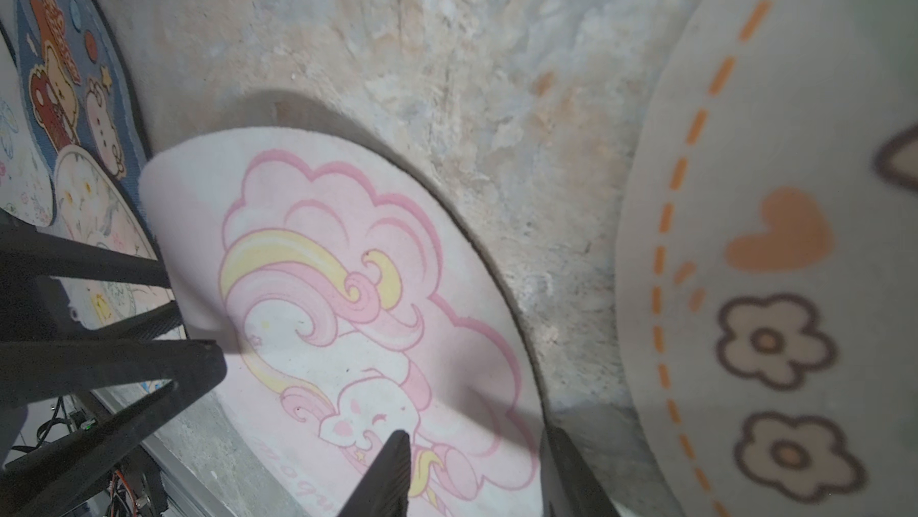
The gripper must shift which way to line up with the sheep-print coaster at (797, 248), left or right?
Answer: Right!
Teleop question: on the wrist feed, do I drive up or down to aim at the sheep-print coaster at (797, 248)?
Answer: Go up.
